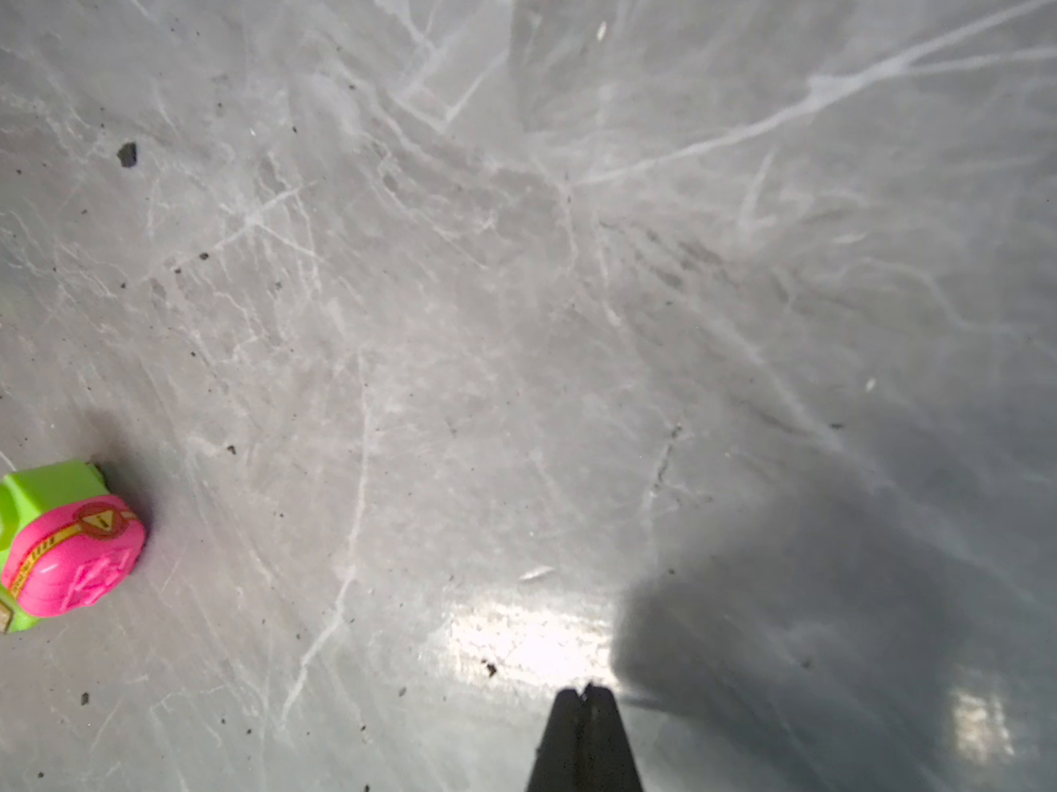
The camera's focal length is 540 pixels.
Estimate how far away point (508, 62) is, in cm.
10.9
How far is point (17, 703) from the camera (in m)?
0.192
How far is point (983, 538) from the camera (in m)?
0.084
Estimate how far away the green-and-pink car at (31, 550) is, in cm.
13.4
